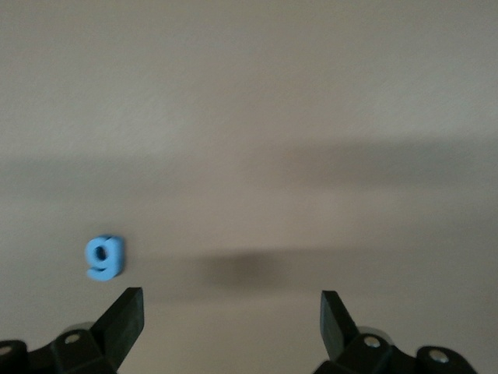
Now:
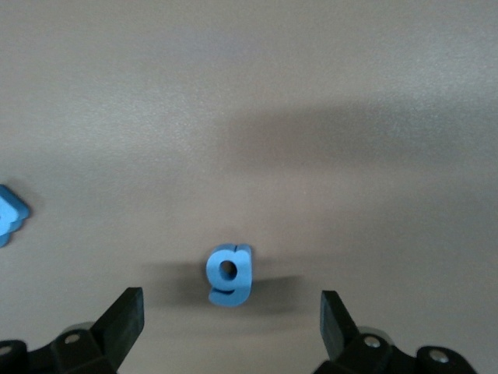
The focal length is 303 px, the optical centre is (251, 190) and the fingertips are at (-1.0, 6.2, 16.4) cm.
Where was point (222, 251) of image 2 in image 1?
[96, 239]
